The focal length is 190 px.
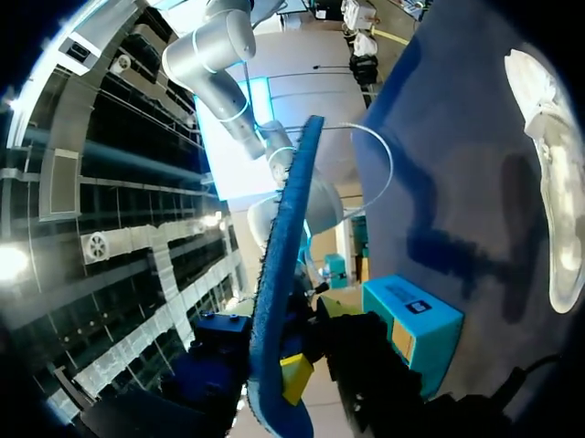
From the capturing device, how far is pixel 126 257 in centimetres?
300.2

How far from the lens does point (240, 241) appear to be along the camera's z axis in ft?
7.733

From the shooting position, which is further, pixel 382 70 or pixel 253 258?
pixel 253 258

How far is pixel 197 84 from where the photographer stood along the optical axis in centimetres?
28.1

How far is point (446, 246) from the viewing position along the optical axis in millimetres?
336

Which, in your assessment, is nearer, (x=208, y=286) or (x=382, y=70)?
(x=382, y=70)

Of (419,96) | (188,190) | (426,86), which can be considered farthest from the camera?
(188,190)

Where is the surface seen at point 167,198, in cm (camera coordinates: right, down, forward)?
(-330.5, -67.9, 442.7)

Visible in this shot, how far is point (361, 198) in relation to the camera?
216.0cm

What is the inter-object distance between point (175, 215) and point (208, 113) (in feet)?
13.779

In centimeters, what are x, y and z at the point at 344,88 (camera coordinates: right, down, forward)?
(64.5, -162.3, 185.0)

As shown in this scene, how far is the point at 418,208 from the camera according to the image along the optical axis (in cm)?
44.8

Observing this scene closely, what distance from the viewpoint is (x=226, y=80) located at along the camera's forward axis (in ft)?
1.017

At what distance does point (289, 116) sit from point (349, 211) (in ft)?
4.122

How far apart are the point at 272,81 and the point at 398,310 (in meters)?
2.496

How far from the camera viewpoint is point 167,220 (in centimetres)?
435.0

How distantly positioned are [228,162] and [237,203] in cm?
70.7

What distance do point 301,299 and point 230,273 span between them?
6891 mm

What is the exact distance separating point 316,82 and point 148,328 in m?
5.491

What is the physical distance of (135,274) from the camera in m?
3.152

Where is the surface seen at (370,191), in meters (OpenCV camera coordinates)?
(0.353, -0.143, 0.795)

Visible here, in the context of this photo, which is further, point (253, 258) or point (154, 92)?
point (154, 92)

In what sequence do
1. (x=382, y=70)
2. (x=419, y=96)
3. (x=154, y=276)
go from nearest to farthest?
(x=419, y=96)
(x=382, y=70)
(x=154, y=276)
